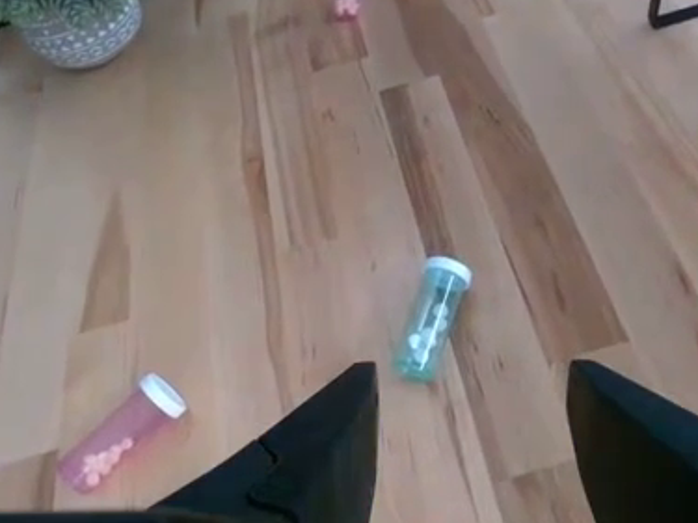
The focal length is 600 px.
(1) what's the side-to-side gap from the fingers to the green bottle
Measure in centimeters.
Solution: Left by 0.7 centimetres.
(2) gripper pushed 30 centimetres where it points... still short of the green bottle? Yes or no?
Solution: No.
